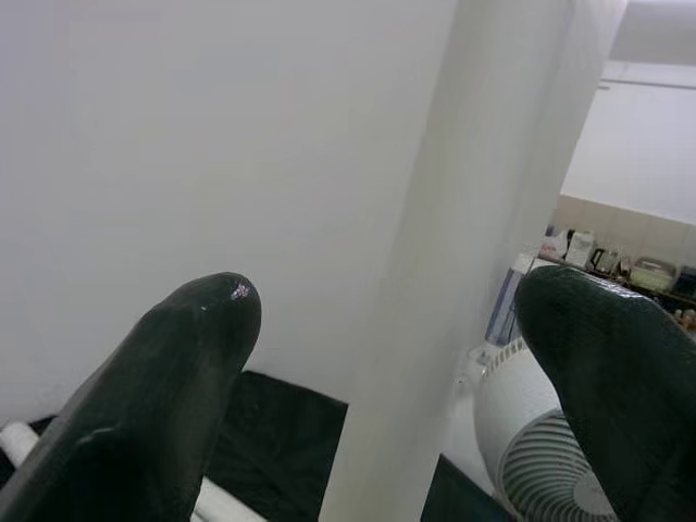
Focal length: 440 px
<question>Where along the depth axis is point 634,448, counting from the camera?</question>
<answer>6.6 centimeters</answer>
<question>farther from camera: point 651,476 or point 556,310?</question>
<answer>point 556,310</answer>
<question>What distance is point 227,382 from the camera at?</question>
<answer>8.2 centimeters</answer>
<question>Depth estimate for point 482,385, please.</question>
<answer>57.8 centimeters</answer>
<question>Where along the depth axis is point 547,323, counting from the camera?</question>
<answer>8.8 centimeters</answer>
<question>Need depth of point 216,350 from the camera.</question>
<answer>7.7 centimeters</answer>
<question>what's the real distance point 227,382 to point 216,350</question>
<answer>0.9 centimeters</answer>
